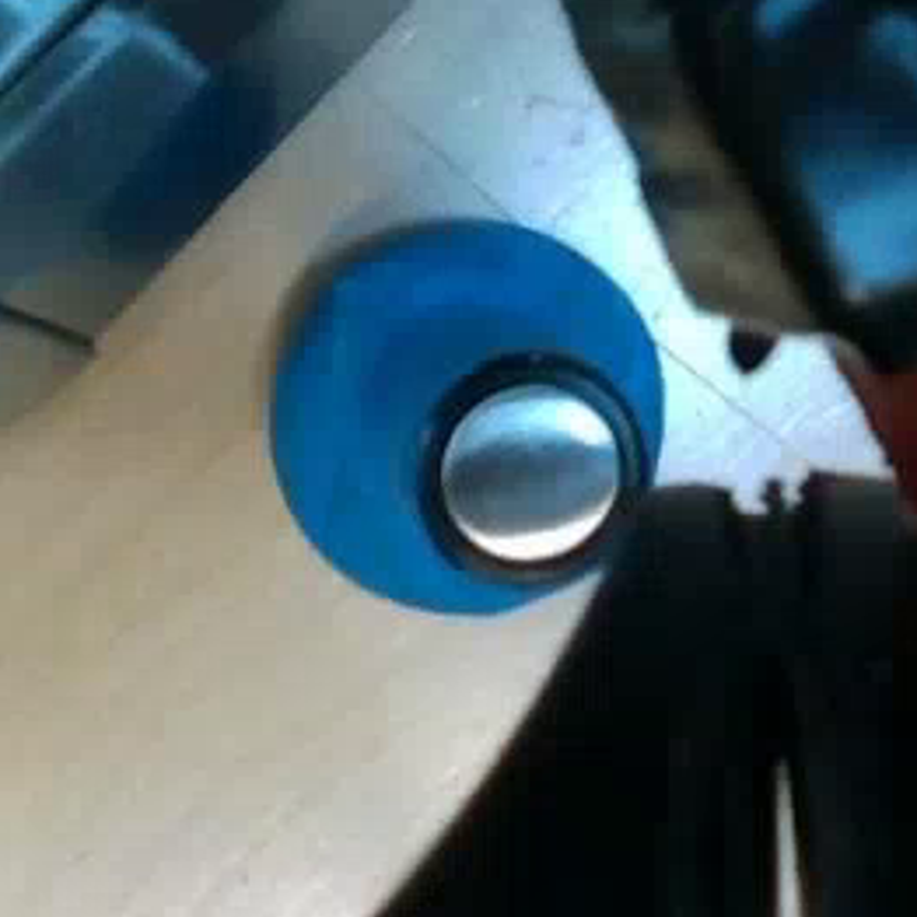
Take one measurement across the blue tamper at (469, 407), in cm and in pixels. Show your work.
Real span: about 4.8 cm
Edges: (378, 592), (553, 241)
Apparent span = sqrt((553 - 378)^2 + (592 - 241)^2) = 392 px
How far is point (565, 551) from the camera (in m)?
0.209
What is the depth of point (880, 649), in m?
0.094
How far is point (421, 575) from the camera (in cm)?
26.0
